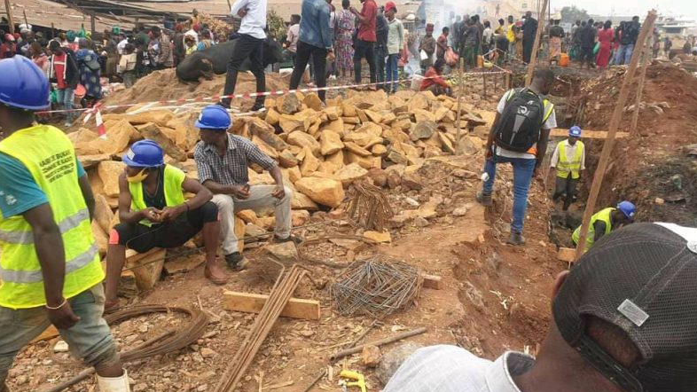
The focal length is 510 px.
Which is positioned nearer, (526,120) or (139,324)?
(139,324)

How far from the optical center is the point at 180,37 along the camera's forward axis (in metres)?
13.7

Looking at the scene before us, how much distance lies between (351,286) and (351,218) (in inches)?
72.4

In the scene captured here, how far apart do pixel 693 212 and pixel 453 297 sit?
4929 mm

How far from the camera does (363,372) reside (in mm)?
3156

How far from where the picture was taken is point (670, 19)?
51.4m

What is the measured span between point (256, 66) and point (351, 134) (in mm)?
1765

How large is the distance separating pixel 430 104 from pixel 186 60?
4.84m

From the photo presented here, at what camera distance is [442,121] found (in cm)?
992

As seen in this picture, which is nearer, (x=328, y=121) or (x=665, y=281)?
(x=665, y=281)

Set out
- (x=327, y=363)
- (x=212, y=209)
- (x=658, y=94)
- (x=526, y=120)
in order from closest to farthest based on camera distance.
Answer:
(x=327, y=363)
(x=212, y=209)
(x=526, y=120)
(x=658, y=94)

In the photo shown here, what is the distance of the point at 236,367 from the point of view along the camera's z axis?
10.3 feet

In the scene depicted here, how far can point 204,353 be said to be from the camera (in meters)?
3.45

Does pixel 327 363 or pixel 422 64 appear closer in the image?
pixel 327 363

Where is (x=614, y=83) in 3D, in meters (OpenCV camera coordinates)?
(6.87, -2.89, 13.07)

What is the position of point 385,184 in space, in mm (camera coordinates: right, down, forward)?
(501, -162, 6908)

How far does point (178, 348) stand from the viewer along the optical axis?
343cm

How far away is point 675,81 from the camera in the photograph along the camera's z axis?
1258cm

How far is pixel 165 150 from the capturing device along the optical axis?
19.9ft

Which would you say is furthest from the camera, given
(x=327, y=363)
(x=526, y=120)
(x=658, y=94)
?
(x=658, y=94)

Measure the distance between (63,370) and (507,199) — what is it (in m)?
5.76

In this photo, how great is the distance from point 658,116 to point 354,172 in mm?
7269

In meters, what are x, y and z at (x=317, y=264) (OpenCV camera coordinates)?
(-0.28, 0.61, 4.54)
